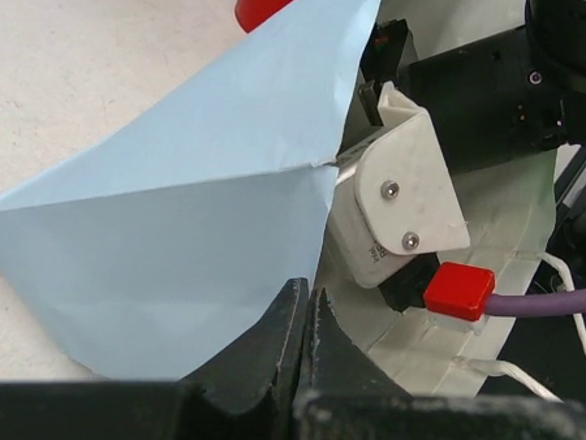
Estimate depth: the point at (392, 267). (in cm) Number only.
16.5
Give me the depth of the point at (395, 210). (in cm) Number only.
15.9
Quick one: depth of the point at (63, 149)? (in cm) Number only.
42.9
